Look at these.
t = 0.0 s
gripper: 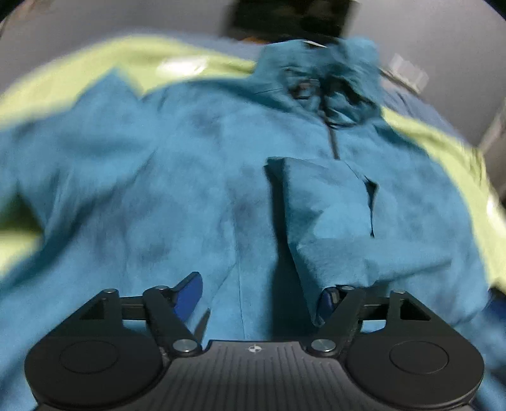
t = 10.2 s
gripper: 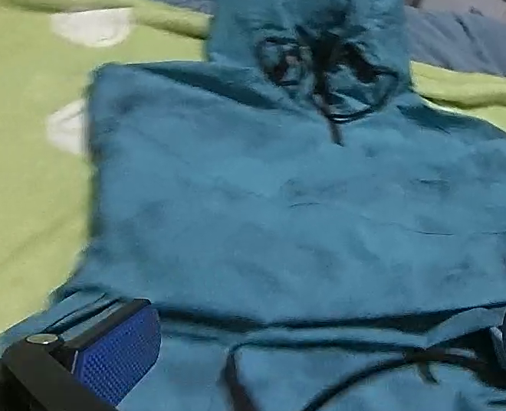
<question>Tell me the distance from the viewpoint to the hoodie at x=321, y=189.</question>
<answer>approx. 25.1 inches</answer>
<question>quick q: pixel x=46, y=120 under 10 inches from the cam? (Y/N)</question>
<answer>N</answer>
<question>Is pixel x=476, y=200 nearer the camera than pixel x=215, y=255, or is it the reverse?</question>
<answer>pixel x=215, y=255</answer>
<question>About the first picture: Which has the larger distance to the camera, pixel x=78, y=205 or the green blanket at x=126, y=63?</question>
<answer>the green blanket at x=126, y=63</answer>
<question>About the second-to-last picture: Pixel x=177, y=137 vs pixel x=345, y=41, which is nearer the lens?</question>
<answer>pixel x=177, y=137</answer>
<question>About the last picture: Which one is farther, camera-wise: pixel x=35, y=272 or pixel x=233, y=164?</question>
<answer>pixel x=233, y=164</answer>
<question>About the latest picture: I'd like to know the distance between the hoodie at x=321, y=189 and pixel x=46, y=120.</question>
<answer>approx. 12.3 inches</answer>
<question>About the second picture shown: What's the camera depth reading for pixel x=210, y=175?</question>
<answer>approx. 23.1 inches</answer>
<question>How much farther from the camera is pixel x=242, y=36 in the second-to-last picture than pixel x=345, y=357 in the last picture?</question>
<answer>38.6 inches</answer>
